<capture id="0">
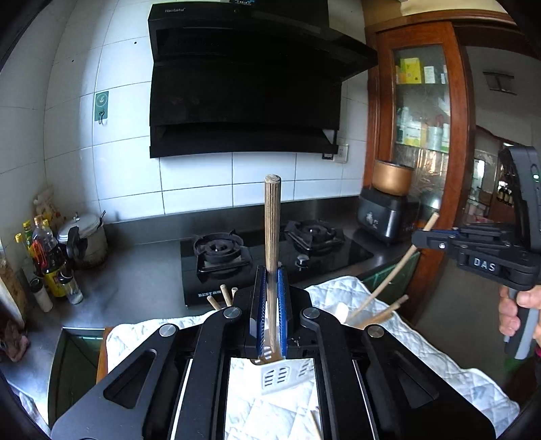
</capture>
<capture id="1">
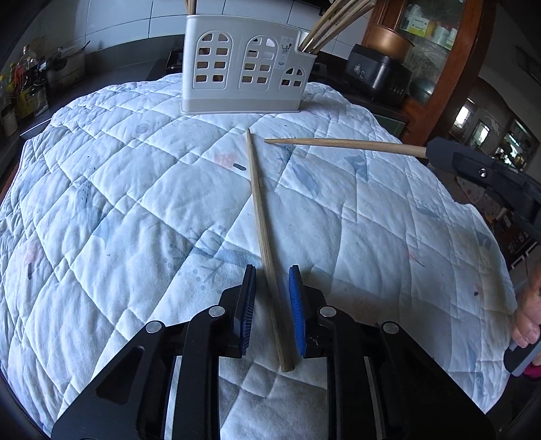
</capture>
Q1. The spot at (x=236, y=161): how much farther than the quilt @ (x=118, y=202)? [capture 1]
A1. ~61 mm

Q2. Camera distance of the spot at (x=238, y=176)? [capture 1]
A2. ~182 mm

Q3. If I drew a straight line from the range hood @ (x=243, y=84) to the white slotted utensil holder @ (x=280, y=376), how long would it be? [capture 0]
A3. ~927 mm

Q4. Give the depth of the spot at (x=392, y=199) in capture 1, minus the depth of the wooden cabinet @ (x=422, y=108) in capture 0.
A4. -604 mm

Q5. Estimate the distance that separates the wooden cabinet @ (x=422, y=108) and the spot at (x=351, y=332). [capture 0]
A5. ~1297 mm

